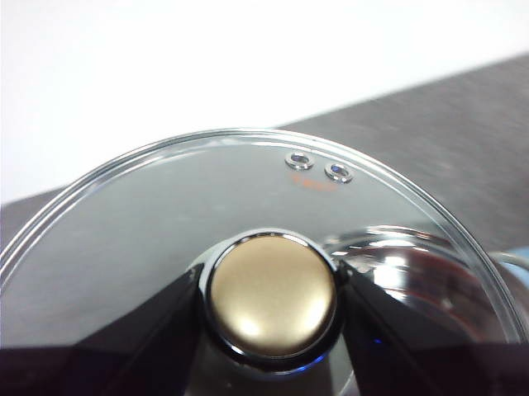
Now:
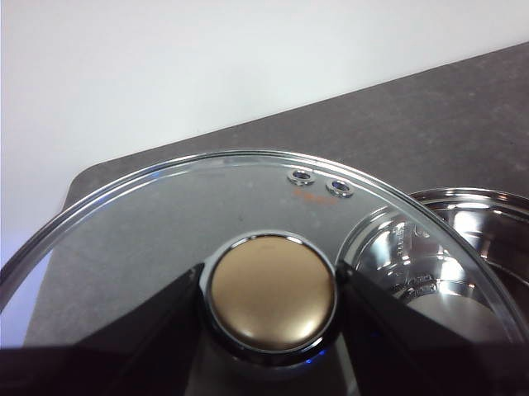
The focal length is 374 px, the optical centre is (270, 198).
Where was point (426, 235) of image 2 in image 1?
hidden
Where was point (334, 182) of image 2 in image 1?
moved
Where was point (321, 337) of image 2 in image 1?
moved
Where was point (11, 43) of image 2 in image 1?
out of view
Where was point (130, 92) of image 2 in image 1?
[53, 125]
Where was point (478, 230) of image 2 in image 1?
[406, 267]
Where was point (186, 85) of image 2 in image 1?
[116, 117]
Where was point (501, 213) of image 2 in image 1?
[425, 250]
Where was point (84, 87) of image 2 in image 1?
[1, 119]
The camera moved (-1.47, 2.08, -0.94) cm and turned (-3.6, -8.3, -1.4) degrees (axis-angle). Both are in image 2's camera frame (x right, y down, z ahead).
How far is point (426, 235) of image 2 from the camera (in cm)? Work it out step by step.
Match in image 1: hidden, so can't triangulate
Depth ≈ 19.0 cm
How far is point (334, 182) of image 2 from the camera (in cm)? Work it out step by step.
Match in image 1: it moved, so can't triangulate
Depth ≈ 20.0 cm
